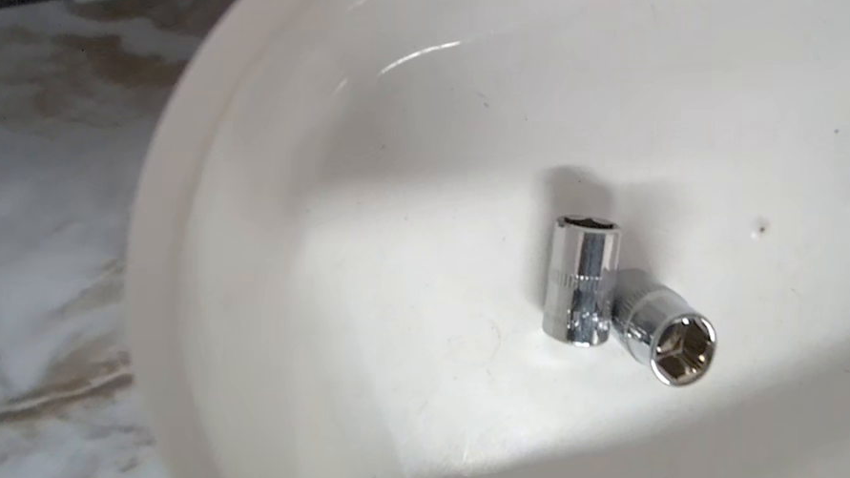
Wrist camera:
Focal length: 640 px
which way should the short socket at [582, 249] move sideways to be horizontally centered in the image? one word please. Left
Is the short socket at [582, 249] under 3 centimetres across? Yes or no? Yes
